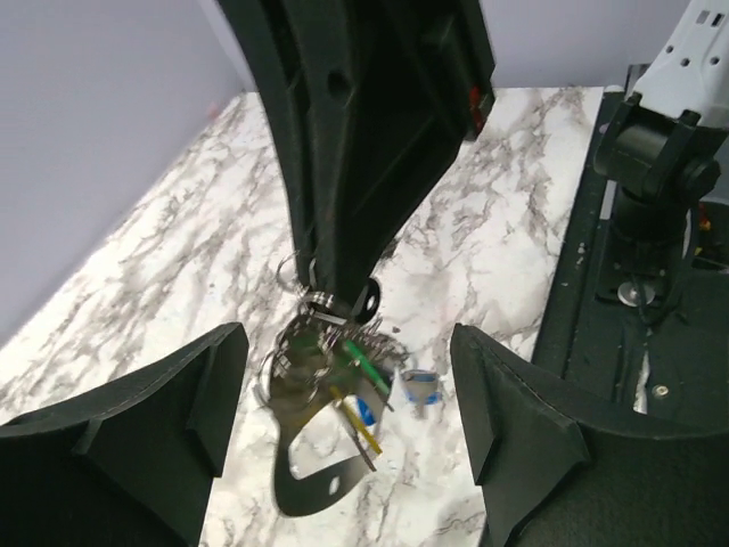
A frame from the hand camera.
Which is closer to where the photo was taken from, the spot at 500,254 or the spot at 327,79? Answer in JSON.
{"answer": "spot at 327,79"}

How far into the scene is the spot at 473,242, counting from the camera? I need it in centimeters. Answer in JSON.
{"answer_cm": 52.6}

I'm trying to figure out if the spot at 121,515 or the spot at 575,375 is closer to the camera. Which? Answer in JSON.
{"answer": "spot at 121,515"}

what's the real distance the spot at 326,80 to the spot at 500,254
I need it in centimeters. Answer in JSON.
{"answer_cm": 41.3}

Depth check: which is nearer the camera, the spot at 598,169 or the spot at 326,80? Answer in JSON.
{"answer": "spot at 326,80"}

